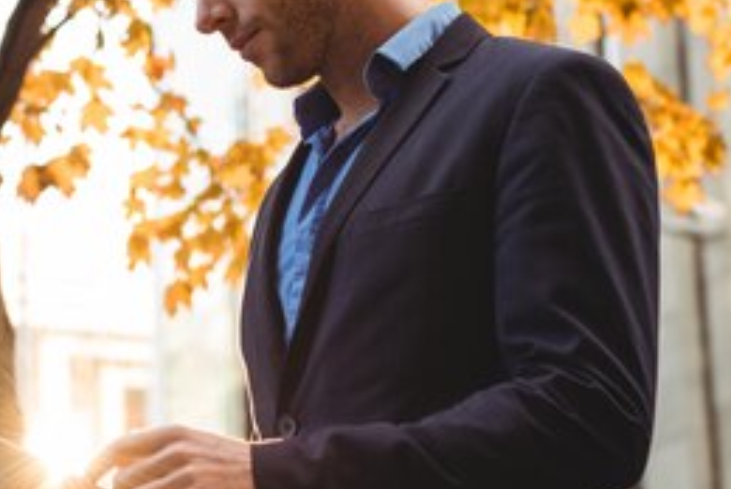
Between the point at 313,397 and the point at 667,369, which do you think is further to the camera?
the point at 667,369

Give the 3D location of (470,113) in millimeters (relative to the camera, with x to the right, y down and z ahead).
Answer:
(142, -176, 2881)

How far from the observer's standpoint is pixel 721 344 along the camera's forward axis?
39.0 m

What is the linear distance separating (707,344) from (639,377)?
37.0 m

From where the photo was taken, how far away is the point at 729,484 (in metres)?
38.3

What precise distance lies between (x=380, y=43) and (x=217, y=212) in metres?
5.20

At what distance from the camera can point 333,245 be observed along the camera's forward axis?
2.92 m

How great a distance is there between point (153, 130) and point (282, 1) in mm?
5472

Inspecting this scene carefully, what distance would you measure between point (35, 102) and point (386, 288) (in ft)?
18.6

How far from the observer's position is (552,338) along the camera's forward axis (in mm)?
2676

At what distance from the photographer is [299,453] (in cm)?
266

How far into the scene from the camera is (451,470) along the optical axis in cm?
262

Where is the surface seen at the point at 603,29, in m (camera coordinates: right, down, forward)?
(1.00, -0.91, 9.06)

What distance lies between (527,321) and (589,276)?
10 cm

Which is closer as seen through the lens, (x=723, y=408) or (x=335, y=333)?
(x=335, y=333)

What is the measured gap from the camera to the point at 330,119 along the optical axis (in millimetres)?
3378

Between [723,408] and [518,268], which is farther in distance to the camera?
[723,408]

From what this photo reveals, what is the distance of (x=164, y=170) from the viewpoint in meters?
8.62

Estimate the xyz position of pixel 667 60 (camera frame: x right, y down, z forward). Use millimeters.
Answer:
(5691, -3477, 40489)

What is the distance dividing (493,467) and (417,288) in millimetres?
300

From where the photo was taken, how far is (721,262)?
39677mm
